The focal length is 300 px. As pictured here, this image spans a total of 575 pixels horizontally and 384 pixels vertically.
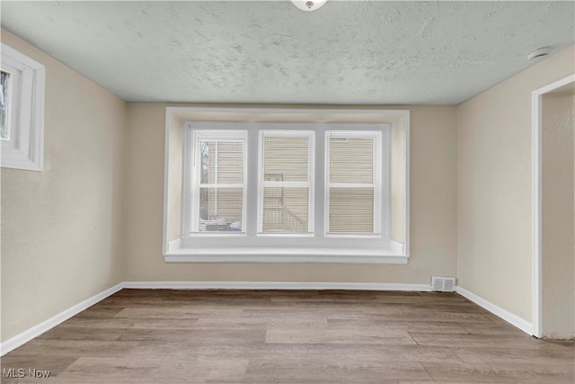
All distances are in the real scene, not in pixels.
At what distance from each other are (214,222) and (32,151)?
216 cm

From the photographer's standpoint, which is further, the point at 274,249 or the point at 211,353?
the point at 274,249

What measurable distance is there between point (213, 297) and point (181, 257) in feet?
2.17

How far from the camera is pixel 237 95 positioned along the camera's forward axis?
134 inches

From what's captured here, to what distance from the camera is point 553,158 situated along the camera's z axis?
2455mm

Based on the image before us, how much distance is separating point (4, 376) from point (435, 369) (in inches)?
107

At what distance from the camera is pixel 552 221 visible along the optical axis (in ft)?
8.03

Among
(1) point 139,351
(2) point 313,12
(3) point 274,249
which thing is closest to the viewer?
(2) point 313,12

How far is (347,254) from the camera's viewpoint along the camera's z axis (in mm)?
3736

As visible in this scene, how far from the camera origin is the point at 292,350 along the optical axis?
2.23 meters

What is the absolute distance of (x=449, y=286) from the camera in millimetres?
3660

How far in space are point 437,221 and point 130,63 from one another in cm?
367

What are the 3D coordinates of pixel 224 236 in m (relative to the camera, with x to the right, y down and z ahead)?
(-0.85, 0.61, 4.09)

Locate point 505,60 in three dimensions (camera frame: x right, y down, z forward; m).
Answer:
(1.77, -1.07, 2.47)

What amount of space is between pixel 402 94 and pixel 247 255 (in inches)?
101

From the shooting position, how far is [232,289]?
3674 millimetres

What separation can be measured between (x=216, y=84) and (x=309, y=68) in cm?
101

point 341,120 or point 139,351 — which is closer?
point 139,351

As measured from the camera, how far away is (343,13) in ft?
6.13

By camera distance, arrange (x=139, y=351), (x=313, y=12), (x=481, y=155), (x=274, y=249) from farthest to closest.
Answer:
(x=274, y=249) → (x=481, y=155) → (x=139, y=351) → (x=313, y=12)

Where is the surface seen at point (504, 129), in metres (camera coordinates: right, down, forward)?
(2.08, -0.60, 2.91)

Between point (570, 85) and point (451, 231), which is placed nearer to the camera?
point (570, 85)

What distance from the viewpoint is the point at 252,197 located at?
404cm
